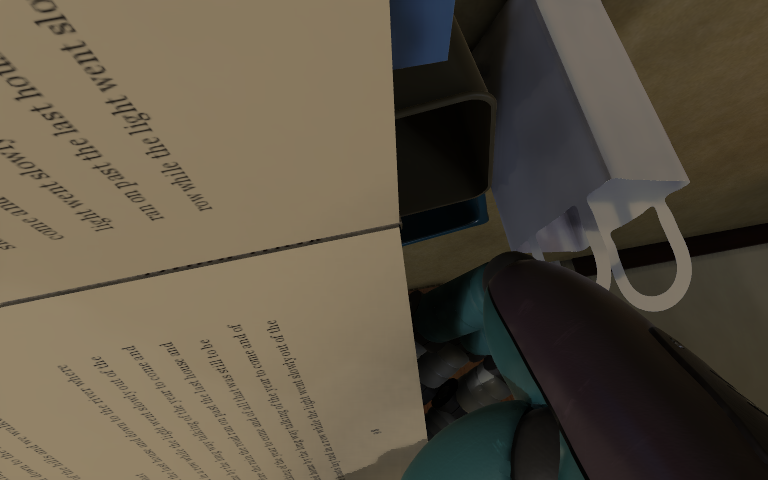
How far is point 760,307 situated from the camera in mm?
1930

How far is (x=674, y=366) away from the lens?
9.2 centimetres

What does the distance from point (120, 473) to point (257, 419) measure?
0.150 feet

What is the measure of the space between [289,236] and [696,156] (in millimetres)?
1544

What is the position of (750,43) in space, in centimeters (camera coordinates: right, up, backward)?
(67.6, 36.2, -98.2)

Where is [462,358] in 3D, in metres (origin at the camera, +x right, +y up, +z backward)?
(0.028, -0.043, -0.191)

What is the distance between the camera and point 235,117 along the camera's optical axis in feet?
0.214

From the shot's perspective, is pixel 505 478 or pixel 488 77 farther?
pixel 488 77

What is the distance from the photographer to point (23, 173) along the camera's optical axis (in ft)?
0.219

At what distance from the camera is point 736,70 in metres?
1.055

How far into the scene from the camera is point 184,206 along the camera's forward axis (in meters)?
0.081

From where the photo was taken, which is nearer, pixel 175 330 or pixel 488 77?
pixel 175 330

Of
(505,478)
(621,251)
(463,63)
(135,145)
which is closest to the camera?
(135,145)

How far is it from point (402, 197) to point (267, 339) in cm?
47.5

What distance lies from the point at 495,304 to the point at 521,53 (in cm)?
69.3

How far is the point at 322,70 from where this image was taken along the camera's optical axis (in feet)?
0.199

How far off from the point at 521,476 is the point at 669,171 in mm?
659

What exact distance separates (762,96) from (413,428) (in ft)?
4.430

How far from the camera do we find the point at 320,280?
0.110 meters

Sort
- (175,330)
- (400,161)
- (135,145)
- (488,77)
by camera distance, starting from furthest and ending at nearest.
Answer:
(488,77) > (400,161) > (175,330) > (135,145)

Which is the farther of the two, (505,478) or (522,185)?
(522,185)

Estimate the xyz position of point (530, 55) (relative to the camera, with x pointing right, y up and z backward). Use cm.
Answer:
(19.9, 25.0, -72.3)

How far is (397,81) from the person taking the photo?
0.433 m
